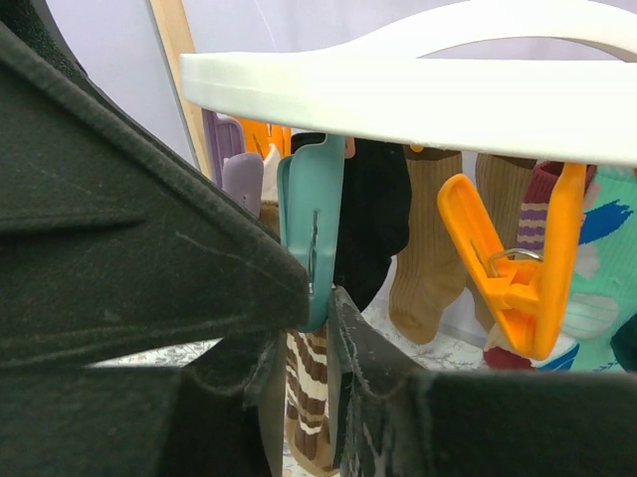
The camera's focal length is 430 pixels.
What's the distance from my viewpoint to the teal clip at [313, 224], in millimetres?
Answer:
Around 129 millimetres.
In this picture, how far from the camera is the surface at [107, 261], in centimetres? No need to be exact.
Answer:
Looks like 8 centimetres.
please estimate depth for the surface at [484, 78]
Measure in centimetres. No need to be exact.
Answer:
8 centimetres, roughly.
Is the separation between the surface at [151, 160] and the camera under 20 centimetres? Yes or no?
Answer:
Yes
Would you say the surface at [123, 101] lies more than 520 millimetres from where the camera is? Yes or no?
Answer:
Yes
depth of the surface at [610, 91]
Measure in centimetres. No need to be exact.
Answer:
It's 8 centimetres away.
